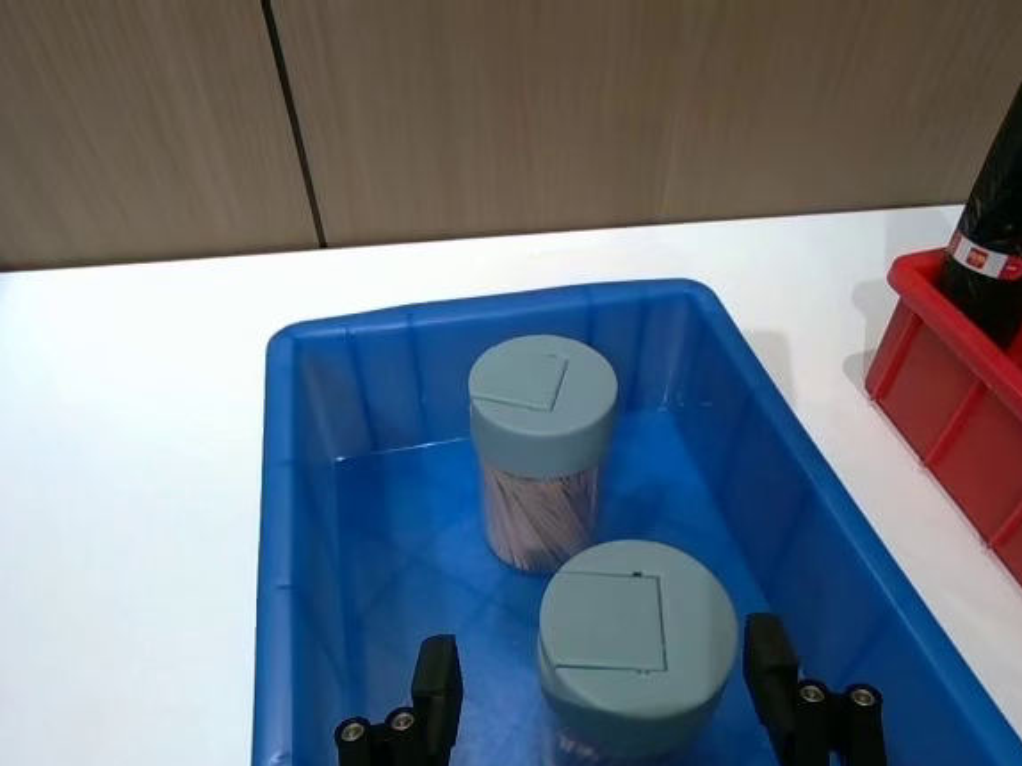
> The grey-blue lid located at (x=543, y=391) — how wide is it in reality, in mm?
It measures about 46 mm.
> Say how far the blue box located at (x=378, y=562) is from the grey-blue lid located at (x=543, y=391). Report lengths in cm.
Estimated: 10.5 cm.
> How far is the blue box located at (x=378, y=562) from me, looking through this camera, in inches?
It's roughly 10.8 in from the lens.
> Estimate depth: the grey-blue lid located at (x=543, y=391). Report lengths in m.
It's roughly 0.225 m from the lens.
